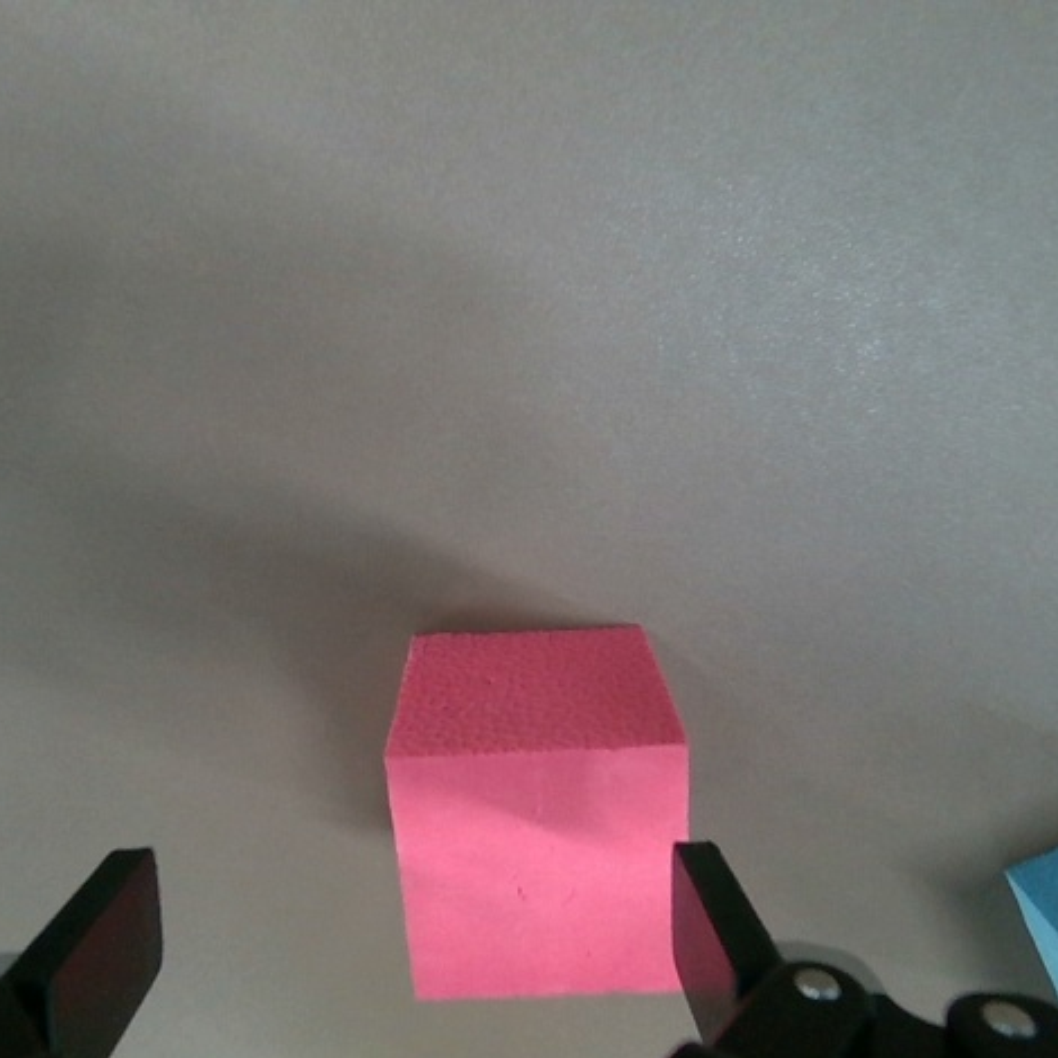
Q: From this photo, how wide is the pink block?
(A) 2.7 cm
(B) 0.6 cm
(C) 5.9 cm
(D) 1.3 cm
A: (C)
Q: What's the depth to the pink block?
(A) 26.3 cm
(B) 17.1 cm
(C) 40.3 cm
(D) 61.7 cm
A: (B)
